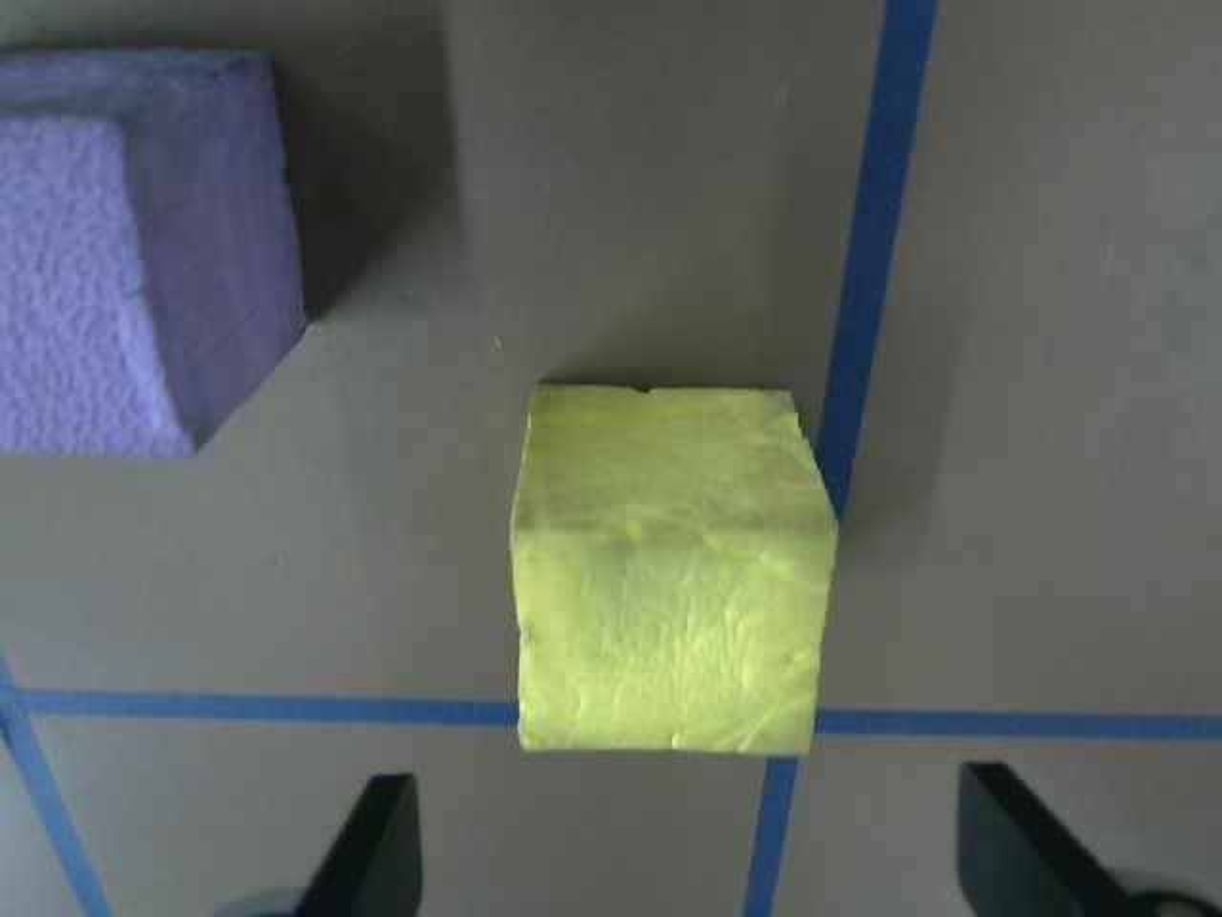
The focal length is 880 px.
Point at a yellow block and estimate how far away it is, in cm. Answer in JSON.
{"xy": [673, 543], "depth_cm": 16.4}
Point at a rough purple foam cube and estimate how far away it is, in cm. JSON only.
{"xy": [149, 262], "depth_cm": 13.8}
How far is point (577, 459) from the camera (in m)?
0.186
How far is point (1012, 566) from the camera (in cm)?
24.1
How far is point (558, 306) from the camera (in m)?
0.206
